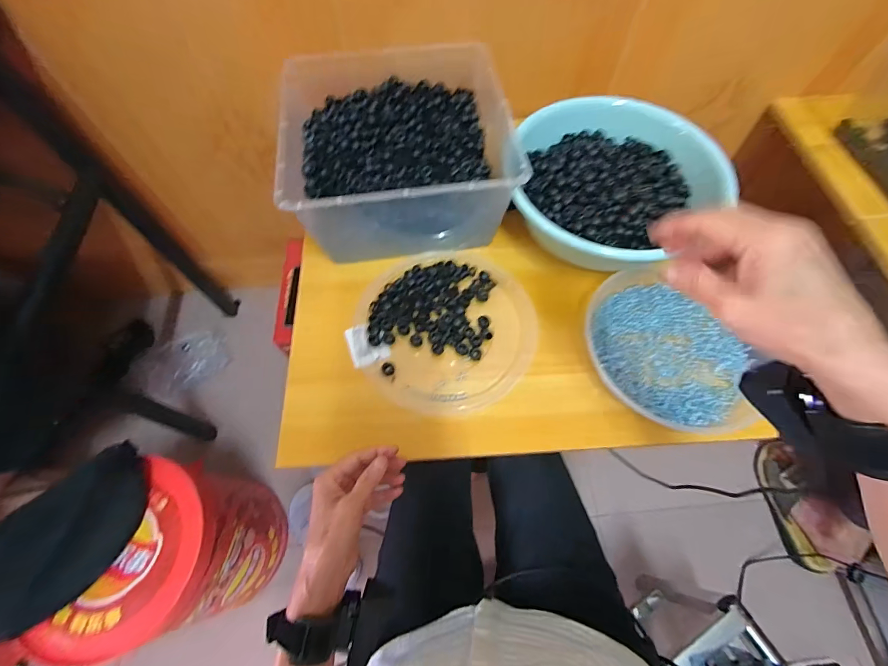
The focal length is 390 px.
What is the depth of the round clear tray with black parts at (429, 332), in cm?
52.8
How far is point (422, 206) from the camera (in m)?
0.512
